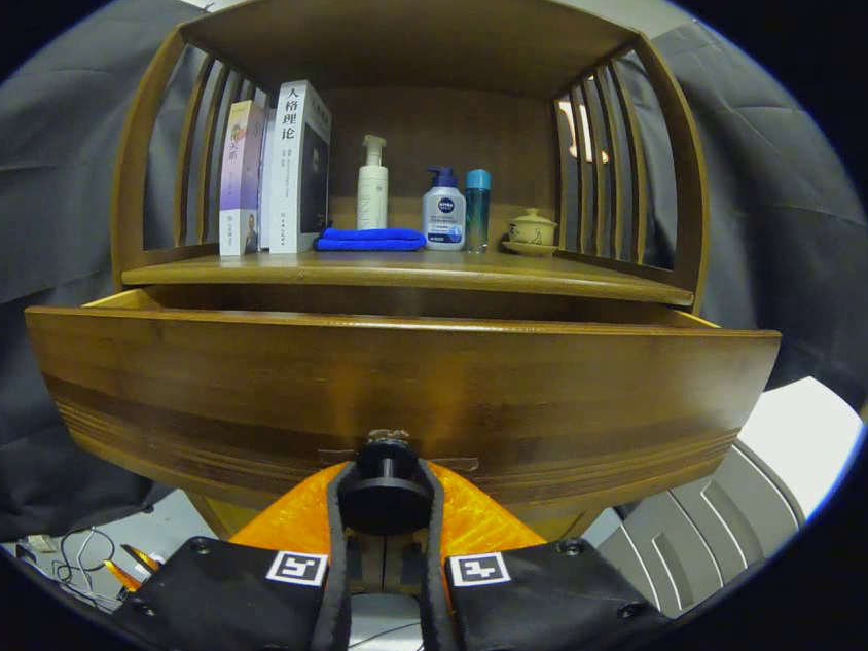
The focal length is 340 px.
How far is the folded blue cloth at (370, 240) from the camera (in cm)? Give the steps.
Real size ≈ 13.6 cm
Edge pixels: (316, 240), (426, 240)
Size in pixels = 426 - 316 = 110 px
Distance = focal length · real size / size in pixels = 340 · 13.6 / 110 = 42.0 cm
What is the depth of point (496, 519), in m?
0.091
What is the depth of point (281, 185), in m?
0.341
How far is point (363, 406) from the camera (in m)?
0.141
